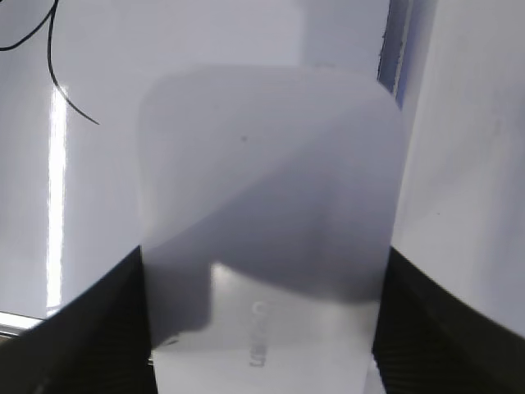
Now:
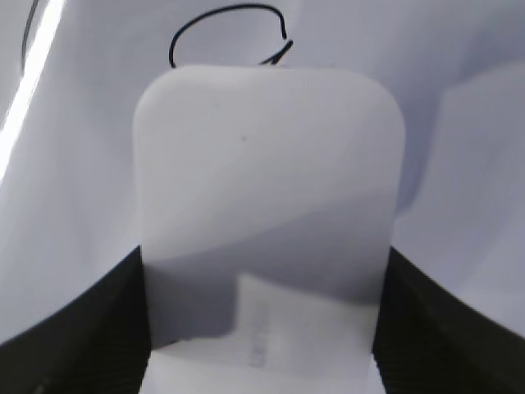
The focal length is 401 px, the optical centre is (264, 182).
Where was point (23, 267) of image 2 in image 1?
out of view
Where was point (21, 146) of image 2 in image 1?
out of view
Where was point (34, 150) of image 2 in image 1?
out of view
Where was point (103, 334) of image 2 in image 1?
on the gripper
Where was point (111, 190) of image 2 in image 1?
[0, 161]
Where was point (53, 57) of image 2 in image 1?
out of view
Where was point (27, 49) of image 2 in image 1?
out of view
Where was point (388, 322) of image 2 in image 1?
on the gripper
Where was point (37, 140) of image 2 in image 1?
out of view
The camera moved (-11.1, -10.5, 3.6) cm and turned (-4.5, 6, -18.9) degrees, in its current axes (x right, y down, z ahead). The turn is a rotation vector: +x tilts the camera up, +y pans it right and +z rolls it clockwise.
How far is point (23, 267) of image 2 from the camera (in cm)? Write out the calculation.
Same point in image 1: out of view, so can't triangulate
Estimated depth ≈ 24.3 cm
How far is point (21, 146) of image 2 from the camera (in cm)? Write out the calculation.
Same point in image 1: out of view, so can't triangulate
Estimated depth ≈ 22.6 cm
